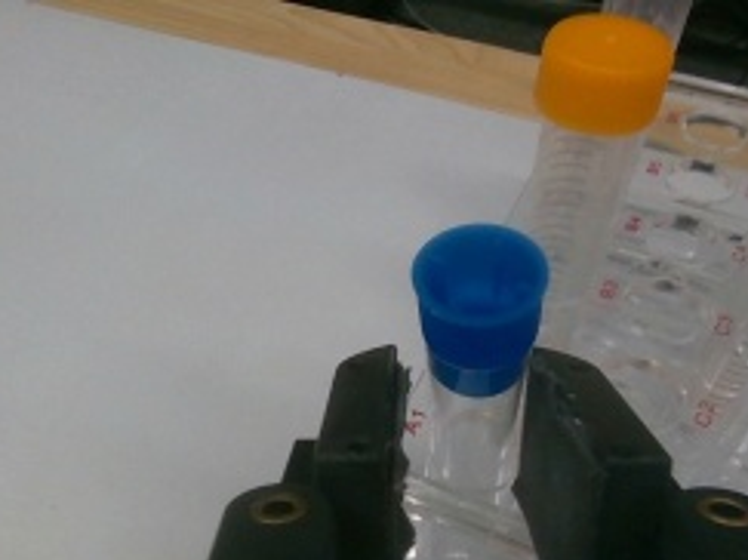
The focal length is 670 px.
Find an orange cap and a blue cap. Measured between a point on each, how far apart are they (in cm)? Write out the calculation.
Orange cap: at (607, 53), depth ≈ 10.4 cm
Blue cap: at (481, 266), depth ≈ 7.0 cm
Difference across the image ≈ 4.5 cm
Depth difference = 10.4 - 7.0 = 3.4 cm
Straight-line distance = sqrt(difference across the image^2 + depth difference^2) = sqrt(4.5^2 + 3.4^2) = 5.6 cm
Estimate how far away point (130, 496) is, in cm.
19.1
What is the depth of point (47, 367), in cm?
22.0
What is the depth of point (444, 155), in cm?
29.1
